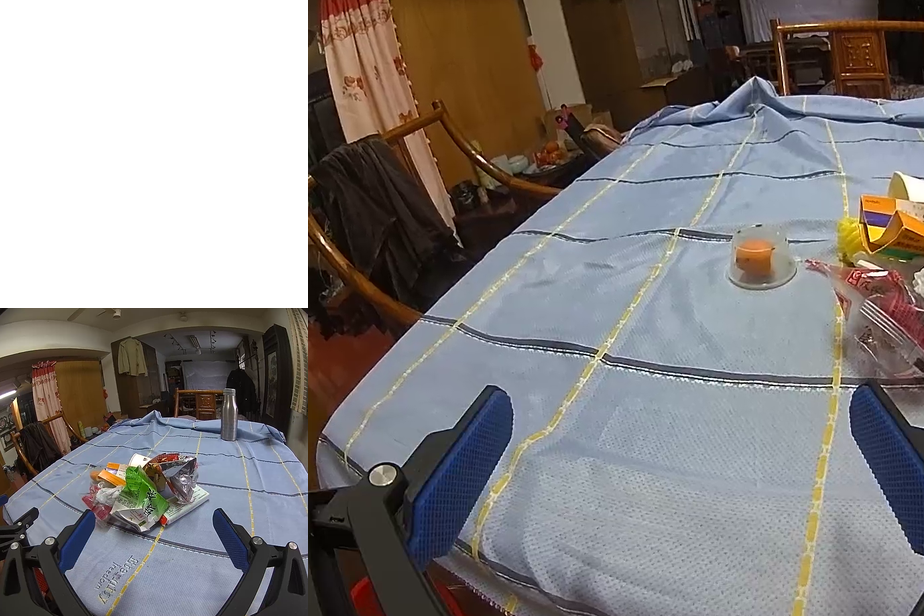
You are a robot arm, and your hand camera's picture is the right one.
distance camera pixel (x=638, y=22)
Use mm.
2082 mm

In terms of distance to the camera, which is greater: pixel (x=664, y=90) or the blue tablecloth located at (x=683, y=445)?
pixel (x=664, y=90)

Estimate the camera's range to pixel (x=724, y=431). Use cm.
20.9 cm

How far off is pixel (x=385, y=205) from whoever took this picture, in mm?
822 mm

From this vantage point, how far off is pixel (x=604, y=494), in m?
0.194 m

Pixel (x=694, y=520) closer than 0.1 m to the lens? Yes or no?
no

